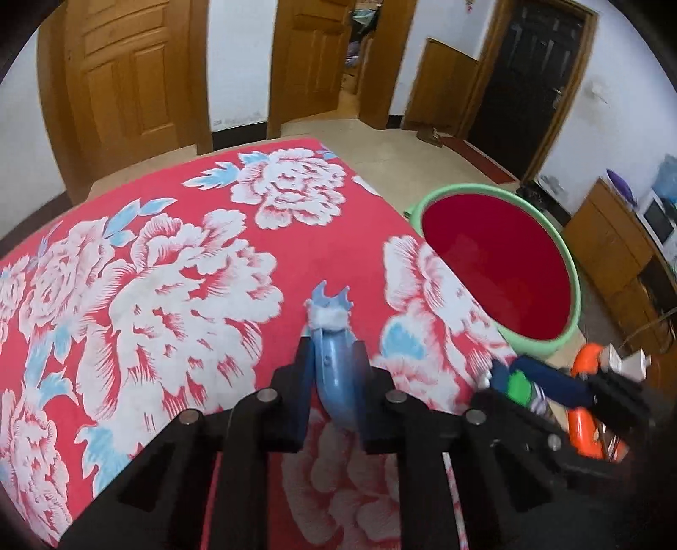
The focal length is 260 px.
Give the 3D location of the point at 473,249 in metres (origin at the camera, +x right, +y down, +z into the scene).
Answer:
(0.227, -0.050, 0.381)

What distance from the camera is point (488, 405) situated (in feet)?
0.301

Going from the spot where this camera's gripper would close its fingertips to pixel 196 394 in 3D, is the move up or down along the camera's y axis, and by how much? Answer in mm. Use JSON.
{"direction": "down", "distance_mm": 22}

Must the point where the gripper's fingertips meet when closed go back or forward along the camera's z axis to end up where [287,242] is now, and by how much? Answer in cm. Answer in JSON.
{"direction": "forward", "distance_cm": 4.7}

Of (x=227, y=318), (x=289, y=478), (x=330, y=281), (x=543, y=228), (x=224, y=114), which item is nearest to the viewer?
(x=289, y=478)

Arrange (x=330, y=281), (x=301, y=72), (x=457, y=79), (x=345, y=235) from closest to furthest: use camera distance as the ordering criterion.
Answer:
(x=330, y=281), (x=345, y=235), (x=301, y=72), (x=457, y=79)

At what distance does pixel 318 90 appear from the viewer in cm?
168.1

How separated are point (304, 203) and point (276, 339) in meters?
0.119

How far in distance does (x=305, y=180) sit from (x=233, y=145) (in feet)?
4.797

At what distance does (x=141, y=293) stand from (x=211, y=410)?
8.9 centimetres

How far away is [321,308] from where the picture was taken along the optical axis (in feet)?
0.427

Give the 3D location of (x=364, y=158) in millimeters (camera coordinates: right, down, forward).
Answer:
(176, -729, 1431)

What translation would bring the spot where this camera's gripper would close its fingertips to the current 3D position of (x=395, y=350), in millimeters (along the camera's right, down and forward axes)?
(34, 4, 9)

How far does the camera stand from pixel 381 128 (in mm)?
1821

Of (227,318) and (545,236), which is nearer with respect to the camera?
(227,318)

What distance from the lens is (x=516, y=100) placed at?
1.486 m

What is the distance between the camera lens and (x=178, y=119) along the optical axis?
1.141m

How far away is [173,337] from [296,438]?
3.86 inches

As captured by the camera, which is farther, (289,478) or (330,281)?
(330,281)

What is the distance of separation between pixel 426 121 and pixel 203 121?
1.835 m

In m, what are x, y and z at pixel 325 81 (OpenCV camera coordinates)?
(-0.076, -1.605, 1.660)

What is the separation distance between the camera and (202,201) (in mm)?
194

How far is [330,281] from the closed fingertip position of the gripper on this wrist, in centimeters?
4.7

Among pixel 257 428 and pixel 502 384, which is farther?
pixel 502 384

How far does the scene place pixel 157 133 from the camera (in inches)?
44.34

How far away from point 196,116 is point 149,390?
1.521 meters

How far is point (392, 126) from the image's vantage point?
1865 mm
